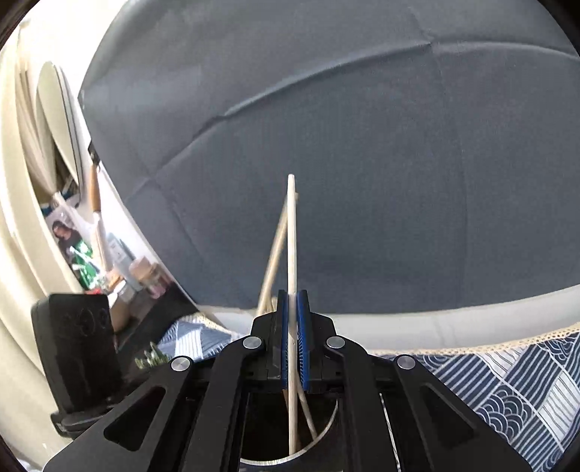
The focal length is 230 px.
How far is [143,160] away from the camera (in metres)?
0.31

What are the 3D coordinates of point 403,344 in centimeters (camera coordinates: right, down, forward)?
(17.2, 16.2, 28.8)

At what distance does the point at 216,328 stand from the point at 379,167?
1.390 ft

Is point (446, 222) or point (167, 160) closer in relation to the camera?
point (446, 222)

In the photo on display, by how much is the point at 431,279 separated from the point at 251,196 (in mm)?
238

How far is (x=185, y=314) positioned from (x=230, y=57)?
0.57m

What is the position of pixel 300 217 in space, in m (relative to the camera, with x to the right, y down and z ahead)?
(0.012, -0.021, 0.256)

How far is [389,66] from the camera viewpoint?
133 millimetres

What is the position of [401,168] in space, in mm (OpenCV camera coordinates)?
(99, -60, 181)

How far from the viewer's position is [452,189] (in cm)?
17.0

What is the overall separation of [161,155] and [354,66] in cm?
27.8

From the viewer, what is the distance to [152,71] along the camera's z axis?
20.4cm

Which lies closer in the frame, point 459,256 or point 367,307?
point 459,256

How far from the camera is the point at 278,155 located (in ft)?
0.72

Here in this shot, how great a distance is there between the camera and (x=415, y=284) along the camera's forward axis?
249 mm

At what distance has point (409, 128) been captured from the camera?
0.16 meters

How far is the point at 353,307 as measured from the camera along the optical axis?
31.7cm

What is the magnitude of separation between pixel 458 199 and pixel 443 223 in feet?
0.10

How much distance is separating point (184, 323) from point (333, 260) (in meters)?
0.41

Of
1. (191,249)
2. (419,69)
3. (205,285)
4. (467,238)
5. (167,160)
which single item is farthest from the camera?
(205,285)

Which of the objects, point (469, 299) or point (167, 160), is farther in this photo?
point (167, 160)

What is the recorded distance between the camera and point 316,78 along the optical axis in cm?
16.2

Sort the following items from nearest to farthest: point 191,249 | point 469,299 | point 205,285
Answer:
point 469,299
point 191,249
point 205,285
